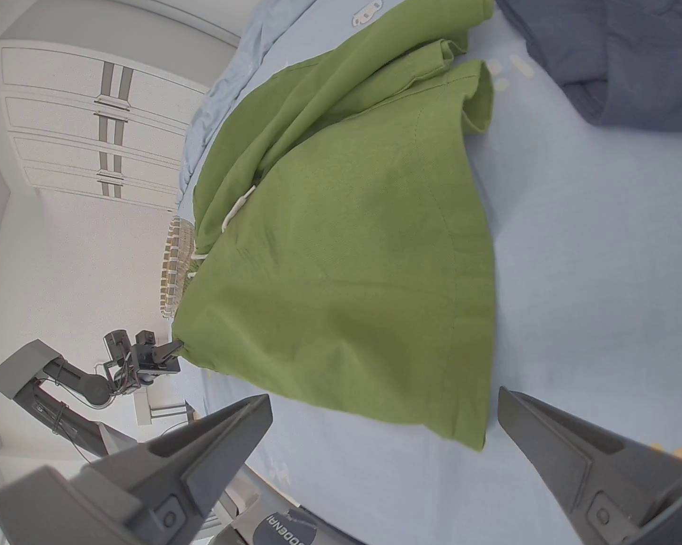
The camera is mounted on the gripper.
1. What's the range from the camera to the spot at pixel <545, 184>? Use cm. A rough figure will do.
Close to 9 cm.
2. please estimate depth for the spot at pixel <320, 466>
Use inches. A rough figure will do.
7 in or so.
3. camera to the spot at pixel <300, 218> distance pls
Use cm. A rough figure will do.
Its depth is about 19 cm.
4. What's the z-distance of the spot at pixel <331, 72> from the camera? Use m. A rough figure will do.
About 0.17 m from the camera.
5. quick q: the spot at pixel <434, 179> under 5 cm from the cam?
no
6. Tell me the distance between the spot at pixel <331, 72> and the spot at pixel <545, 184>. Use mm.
About 183 mm.
